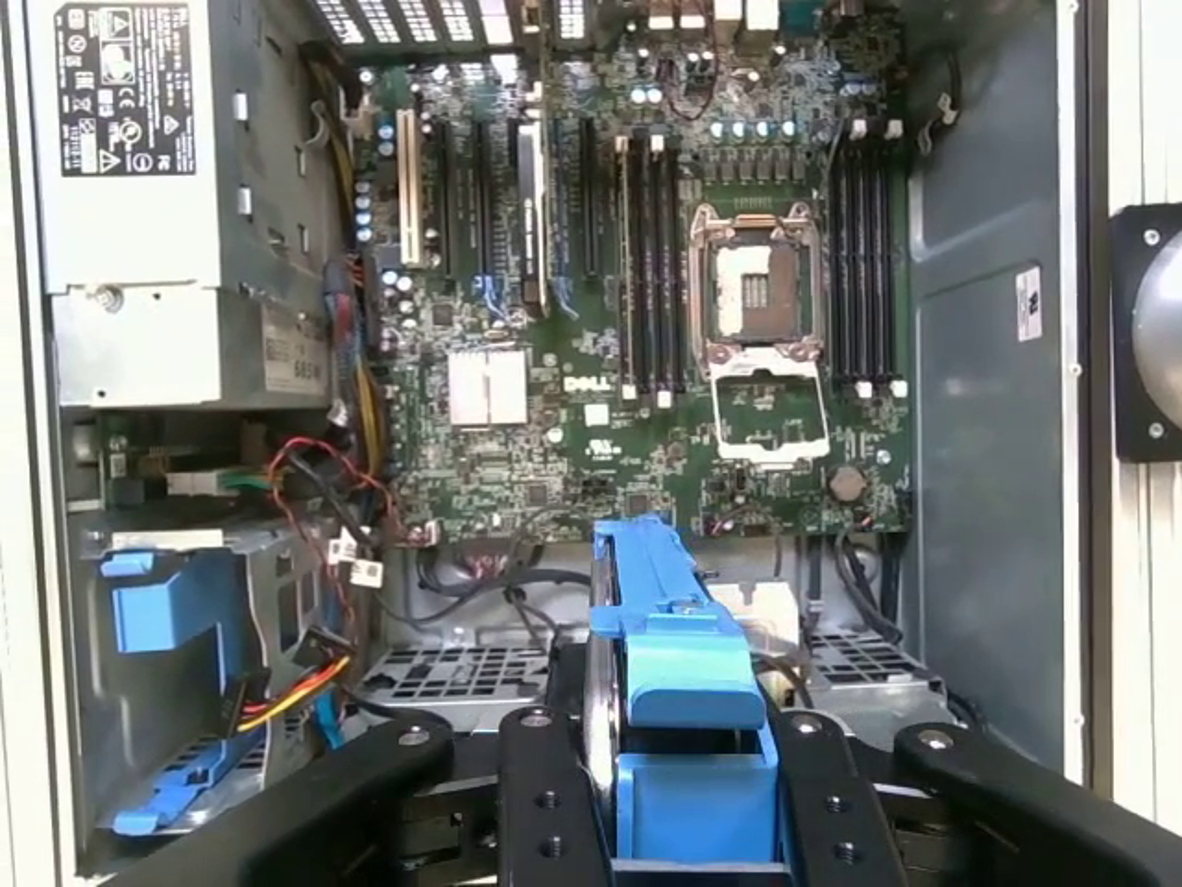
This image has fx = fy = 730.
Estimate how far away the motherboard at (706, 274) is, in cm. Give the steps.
Real size ≈ 32.0 cm
Endpoints: (367, 281), (903, 271)
Size in pixels = sqrt((903 - 367)^2 + (281 - 271)^2) = 536 px
Distance from the camera = focal length * real size / size in pixels = 730 * 32.0 / 536 = 43.6 cm
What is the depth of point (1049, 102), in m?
0.30
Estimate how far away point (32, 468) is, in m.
0.28
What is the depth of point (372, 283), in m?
0.42
